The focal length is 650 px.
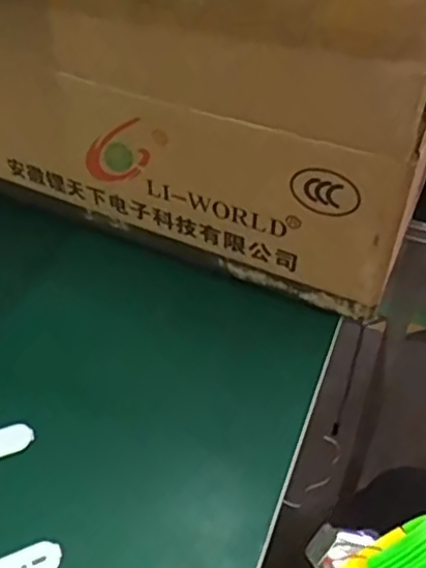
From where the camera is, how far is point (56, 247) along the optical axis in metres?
0.560

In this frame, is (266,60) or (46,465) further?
(46,465)

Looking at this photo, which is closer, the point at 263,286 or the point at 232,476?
the point at 232,476

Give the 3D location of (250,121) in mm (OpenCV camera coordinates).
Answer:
(24, -105, 416)

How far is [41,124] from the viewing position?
1.674 feet

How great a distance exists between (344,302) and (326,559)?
204 mm

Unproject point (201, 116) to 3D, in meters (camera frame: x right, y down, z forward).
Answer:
(-0.008, -0.112, 0.430)

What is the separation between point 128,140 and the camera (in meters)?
0.474

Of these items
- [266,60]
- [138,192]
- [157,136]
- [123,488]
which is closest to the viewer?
[266,60]

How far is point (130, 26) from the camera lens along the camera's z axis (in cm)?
40.2

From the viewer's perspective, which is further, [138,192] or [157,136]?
[138,192]

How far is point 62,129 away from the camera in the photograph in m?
0.502

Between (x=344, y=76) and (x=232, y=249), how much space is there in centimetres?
18.0

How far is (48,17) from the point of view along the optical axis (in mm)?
430

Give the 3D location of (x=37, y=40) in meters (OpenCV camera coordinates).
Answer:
(-0.123, -0.171, 0.449)

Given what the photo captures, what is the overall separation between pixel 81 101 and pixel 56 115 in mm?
34

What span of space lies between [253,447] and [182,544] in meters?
0.076

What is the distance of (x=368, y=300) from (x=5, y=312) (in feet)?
0.920

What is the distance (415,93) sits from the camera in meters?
0.358

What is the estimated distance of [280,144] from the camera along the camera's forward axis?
0.415 m

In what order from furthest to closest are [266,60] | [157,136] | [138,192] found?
[138,192] → [157,136] → [266,60]

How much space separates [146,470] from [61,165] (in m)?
0.259

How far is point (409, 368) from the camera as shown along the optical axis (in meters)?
1.464
